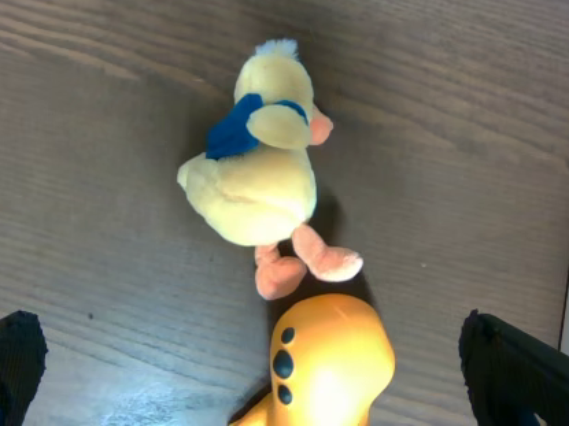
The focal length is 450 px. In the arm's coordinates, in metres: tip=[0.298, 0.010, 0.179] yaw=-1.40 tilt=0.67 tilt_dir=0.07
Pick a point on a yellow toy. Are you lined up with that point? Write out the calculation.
Yellow toy: at (333, 359)
Where the gripper would land, going straight down: (221, 295)
Offset right in the picture ≈ 0.054 m
Offset up in the picture ≈ -0.028 m
Picture right, in the arm's axes = (cos(yaw), sin(yaw)) = (cos(-1.40), sin(-1.40)) = (0.170, -0.985)
Picture up, in the arm's axes = (-sin(yaw), cos(yaw)) = (0.985, 0.170)
Move = offset right × picture right + offset up × picture up = 0.054 × (0.170, -0.985) + (-0.028) × (0.985, 0.170) = (-0.018, -0.058) m
Goal = tip + move = (0.298, 0.010) + (-0.018, -0.058) = (0.280, -0.048) m
Distance to move = √((-0.018)² + (-0.058)²) = 0.061 m
Lined up (within 0.02 m)? 0.061 ≥ 0.02, so no
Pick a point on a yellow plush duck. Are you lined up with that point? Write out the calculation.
Yellow plush duck: at (248, 185)
Where the gripper would land, going straight down: (221, 295)
Offset right in the picture ≈ 0.011 m
Offset up in the picture ≈ 0.058 m
Picture right, in the arm's axes = (cos(yaw), sin(yaw)) = (cos(-1.40), sin(-1.40)) = (0.170, -0.985)
Picture up, in the arm's axes = (-sin(yaw), cos(yaw)) = (0.985, 0.170)
Move = offset right × picture right + offset up × picture up = 0.011 × (0.170, -0.985) + 0.058 × (0.985, 0.170) = (0.059, -0.001) m
Goal = tip + move = (0.298, 0.010) + (0.059, -0.001) = (0.357, 0.009) m
Distance to move = √(0.059² + (-0.001)²) = 0.059 m
Lined up (within 0.02 m)? 0.059 ≥ 0.02, so no
